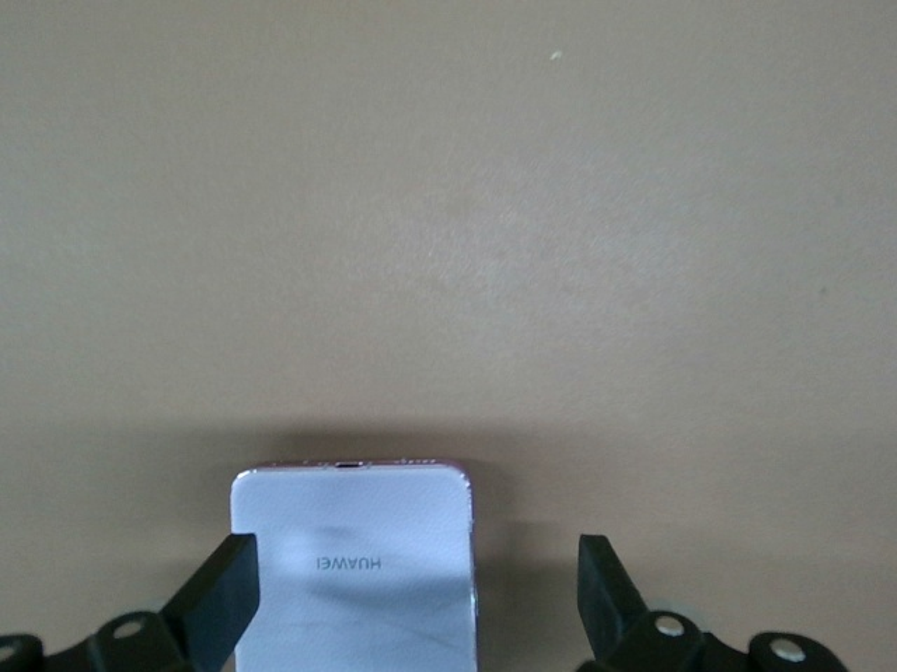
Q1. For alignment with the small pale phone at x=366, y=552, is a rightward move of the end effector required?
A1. Nope

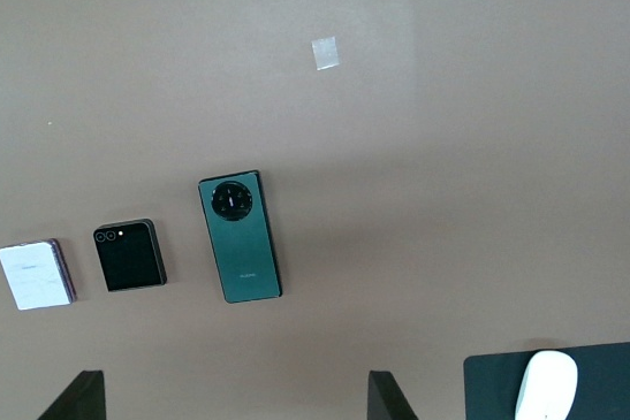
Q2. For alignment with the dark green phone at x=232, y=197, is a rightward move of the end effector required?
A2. Nope

